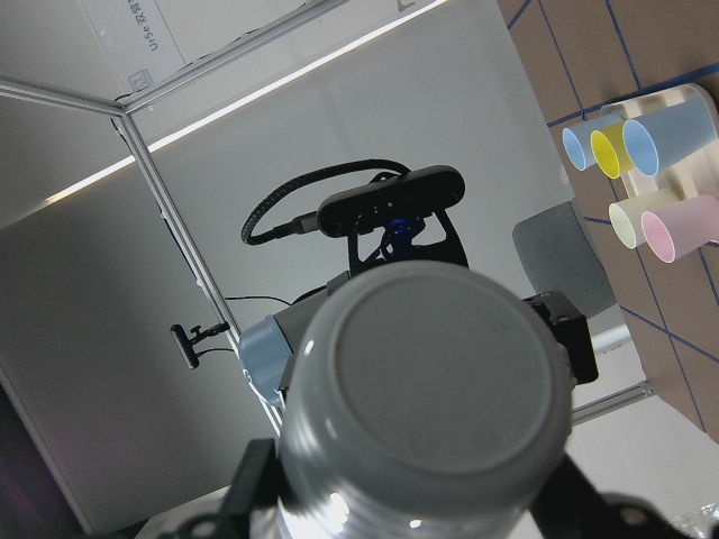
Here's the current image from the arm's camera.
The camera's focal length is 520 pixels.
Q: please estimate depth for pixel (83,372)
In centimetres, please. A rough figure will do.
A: 274 centimetres
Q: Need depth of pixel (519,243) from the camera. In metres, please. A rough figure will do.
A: 1.97 metres
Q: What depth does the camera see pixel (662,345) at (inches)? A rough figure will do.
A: 44 inches
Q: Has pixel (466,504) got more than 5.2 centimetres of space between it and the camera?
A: yes
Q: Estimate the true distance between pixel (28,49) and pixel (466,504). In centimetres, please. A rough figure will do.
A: 306 centimetres
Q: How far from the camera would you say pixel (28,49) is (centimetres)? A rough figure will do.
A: 247 centimetres
